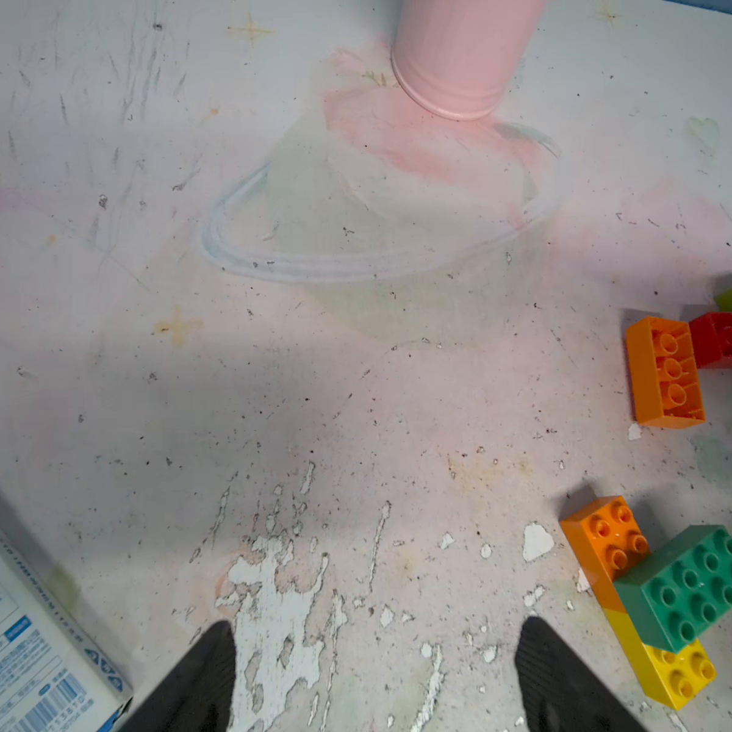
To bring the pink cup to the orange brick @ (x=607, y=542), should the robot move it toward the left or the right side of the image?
Right

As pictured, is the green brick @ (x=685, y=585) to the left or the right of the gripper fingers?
Right

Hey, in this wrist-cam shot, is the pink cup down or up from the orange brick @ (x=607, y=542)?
Up

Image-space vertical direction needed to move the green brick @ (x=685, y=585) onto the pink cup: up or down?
Up

